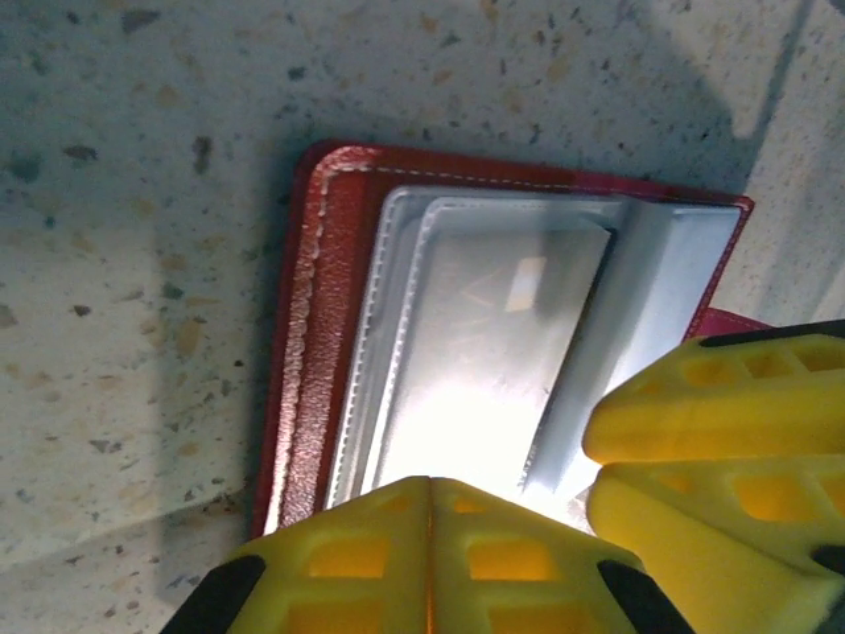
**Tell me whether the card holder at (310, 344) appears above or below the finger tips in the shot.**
In the shot, the card holder at (310, 344) is above the finger tips.

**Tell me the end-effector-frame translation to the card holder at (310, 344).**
In the tool frame, the card holder at (310, 344) is offset from the fingertips by 1.8 centimetres to the left, 3.4 centimetres up and 0.1 centimetres back.

